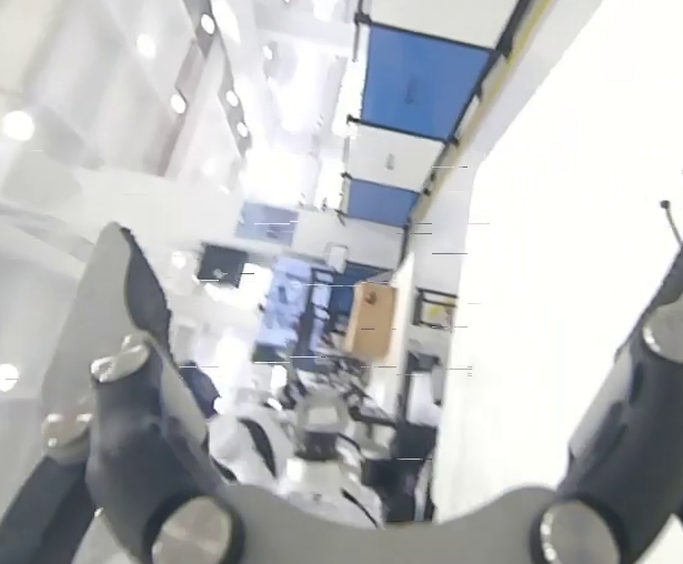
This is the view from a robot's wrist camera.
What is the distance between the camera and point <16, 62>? Somewhere near 3.31 m.
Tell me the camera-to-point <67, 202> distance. Point <67, 202> sits about 4.39 m away.
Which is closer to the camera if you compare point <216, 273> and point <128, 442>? Point <128, 442> is closest.
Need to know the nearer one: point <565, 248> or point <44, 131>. That's point <565, 248>.
